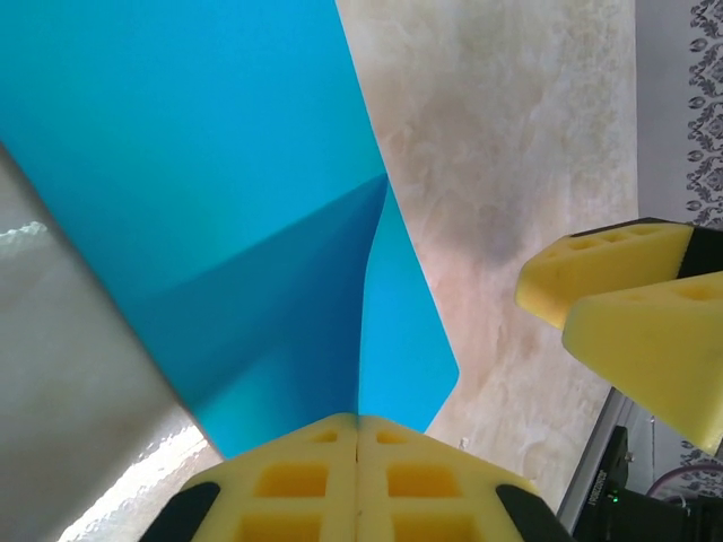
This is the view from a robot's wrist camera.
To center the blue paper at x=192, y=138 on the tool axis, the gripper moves 37 millimetres left and 56 millimetres up.
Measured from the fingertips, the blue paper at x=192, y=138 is 74 millimetres away.
